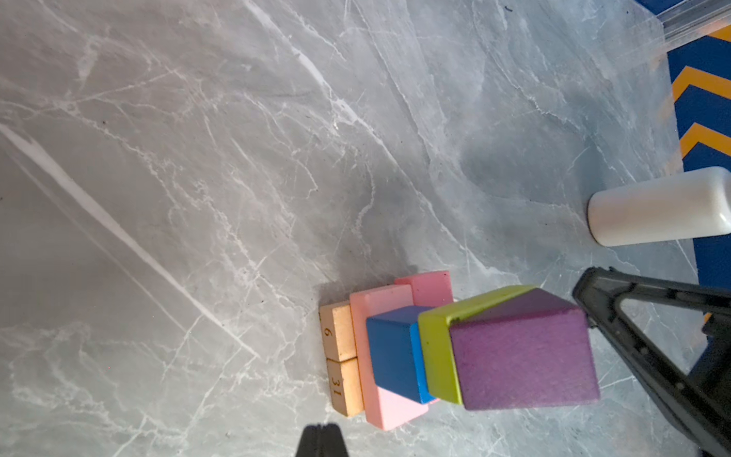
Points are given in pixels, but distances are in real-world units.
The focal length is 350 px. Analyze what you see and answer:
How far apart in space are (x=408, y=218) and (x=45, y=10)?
19.6 cm

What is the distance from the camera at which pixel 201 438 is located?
0.138 metres

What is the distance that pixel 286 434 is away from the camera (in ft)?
0.527

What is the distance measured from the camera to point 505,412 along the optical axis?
0.257m

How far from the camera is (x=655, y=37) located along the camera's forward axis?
0.529m

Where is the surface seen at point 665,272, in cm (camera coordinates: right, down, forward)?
(34.6, 5.0, 45.4)

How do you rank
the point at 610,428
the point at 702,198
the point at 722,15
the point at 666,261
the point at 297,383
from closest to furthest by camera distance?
the point at 297,383 → the point at 702,198 → the point at 610,428 → the point at 666,261 → the point at 722,15

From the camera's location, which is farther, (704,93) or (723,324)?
(704,93)

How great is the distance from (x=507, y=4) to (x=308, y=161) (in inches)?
9.83

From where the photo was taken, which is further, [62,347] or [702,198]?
[702,198]

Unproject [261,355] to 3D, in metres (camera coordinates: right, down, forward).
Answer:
(-0.050, 0.057, 0.158)

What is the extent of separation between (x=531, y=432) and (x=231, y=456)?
0.747 feet

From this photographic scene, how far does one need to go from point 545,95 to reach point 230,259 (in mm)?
316

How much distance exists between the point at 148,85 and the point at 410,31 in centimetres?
17.4

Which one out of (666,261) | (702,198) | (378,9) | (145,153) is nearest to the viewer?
(145,153)

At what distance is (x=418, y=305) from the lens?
173 mm

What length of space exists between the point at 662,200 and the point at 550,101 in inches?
4.61

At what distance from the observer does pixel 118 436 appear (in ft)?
0.397

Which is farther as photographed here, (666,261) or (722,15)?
(722,15)

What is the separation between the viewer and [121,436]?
0.122m

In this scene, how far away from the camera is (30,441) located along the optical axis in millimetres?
106

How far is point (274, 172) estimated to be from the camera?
6.89 inches

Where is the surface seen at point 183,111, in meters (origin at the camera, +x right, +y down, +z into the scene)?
(-0.084, -0.050, 0.152)
